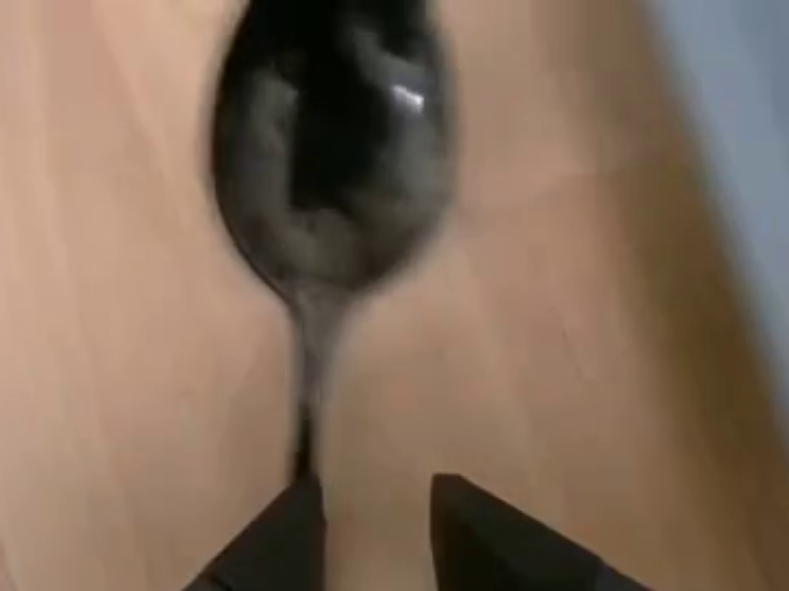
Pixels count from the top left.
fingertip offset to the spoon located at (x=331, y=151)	0.8 cm to the left, 5.1 cm up, 2.0 cm forward
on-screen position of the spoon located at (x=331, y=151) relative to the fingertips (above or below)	above
